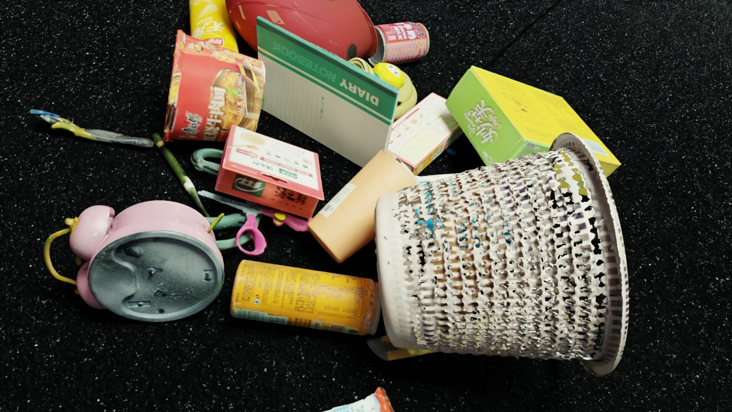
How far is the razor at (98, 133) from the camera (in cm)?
65.6
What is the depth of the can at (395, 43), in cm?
89.0
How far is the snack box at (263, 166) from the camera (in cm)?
60.4
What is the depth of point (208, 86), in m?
0.61
